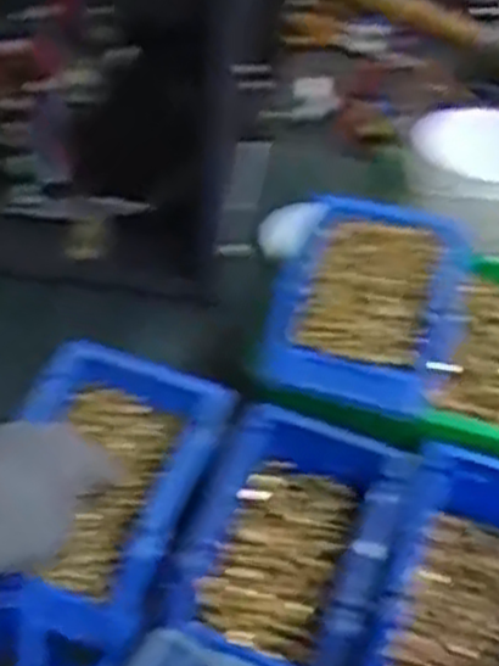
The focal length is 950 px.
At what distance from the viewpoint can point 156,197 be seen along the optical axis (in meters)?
0.769

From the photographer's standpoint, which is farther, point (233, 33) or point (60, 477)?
point (233, 33)

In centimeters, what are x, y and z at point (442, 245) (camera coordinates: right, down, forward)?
(13.0, -5.8, 68.4)

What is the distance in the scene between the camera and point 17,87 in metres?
0.719

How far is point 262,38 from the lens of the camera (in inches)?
26.00

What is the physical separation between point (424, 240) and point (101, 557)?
31.6 cm

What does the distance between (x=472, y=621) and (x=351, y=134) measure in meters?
0.574

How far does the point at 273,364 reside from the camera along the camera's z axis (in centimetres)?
63.0

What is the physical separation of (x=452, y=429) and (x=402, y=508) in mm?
93

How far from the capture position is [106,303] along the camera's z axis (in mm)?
769

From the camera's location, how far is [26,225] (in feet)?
2.708

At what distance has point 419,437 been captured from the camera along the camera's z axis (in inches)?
25.17

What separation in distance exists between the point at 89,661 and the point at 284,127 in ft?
2.113

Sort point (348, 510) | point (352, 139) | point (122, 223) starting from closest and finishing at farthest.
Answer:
point (348, 510)
point (122, 223)
point (352, 139)

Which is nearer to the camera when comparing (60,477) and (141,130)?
(60,477)

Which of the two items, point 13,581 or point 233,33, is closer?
point 13,581

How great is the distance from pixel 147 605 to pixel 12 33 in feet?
1.377

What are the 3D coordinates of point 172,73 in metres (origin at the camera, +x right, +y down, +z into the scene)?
(-0.056, -0.181, 0.688)

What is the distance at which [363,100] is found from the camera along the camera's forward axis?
102.8 centimetres

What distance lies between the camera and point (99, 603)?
528mm

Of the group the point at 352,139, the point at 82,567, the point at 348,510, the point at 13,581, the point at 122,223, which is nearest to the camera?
the point at 13,581

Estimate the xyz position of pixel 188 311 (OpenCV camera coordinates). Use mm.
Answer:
(-51, -17, 778)

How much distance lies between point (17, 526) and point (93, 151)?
0.380 m
